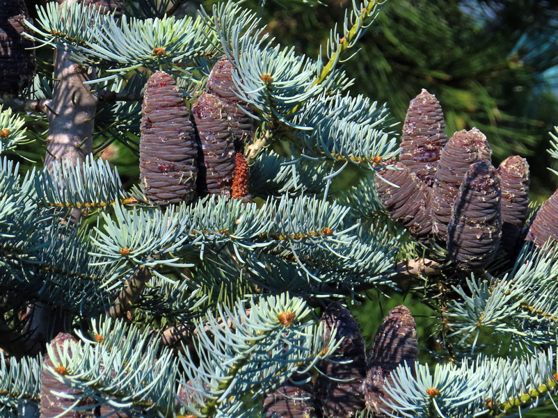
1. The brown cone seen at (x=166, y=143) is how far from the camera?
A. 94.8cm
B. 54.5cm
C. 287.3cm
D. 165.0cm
A. 94.8cm
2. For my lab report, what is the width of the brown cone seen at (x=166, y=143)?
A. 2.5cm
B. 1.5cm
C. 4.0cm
C. 4.0cm
